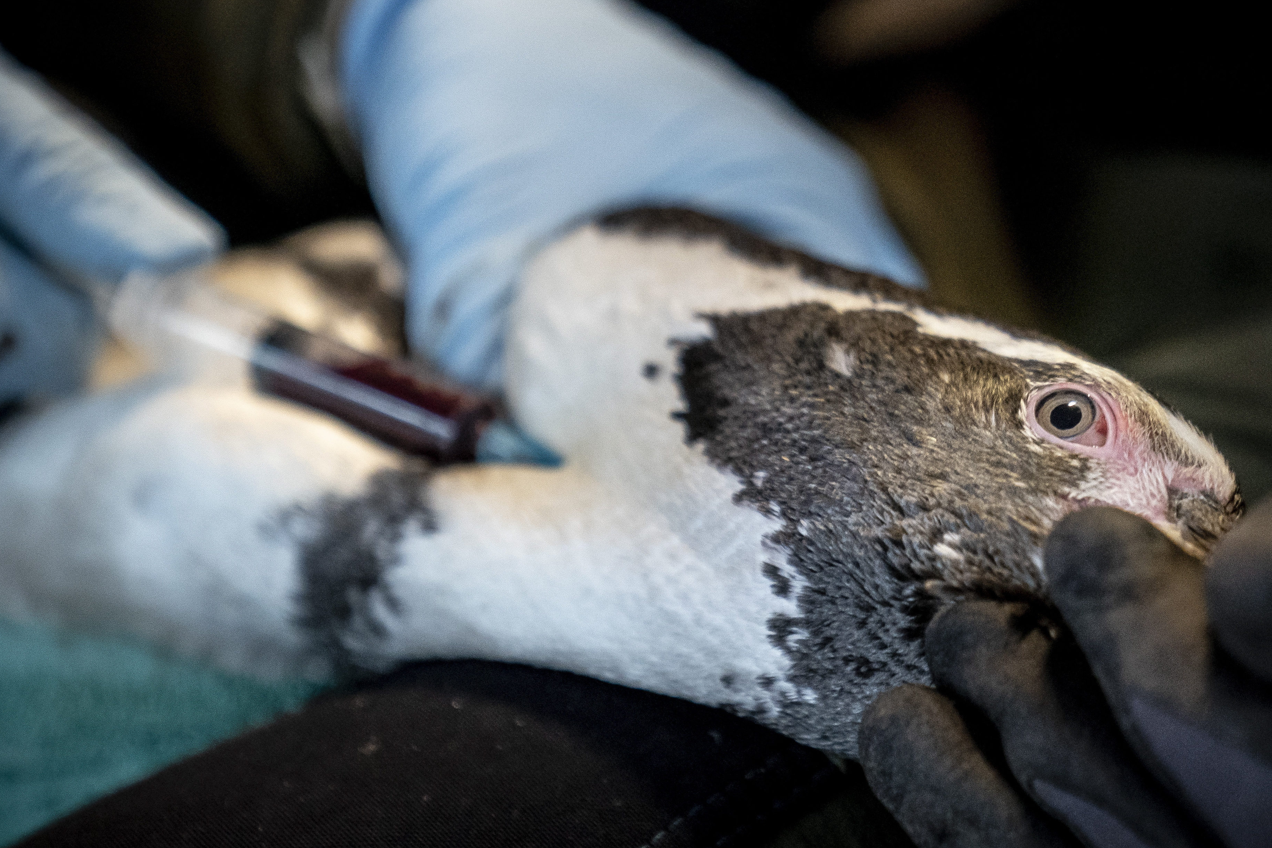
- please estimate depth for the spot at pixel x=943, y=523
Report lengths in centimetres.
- 13 cm.
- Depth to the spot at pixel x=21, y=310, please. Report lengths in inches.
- 9 in.
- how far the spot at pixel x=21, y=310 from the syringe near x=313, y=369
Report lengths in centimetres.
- 7 cm.
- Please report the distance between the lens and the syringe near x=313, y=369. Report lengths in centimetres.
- 21 cm.
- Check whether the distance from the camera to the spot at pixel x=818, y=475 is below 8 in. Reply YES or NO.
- YES.
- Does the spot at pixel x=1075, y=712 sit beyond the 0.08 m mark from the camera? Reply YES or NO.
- YES.
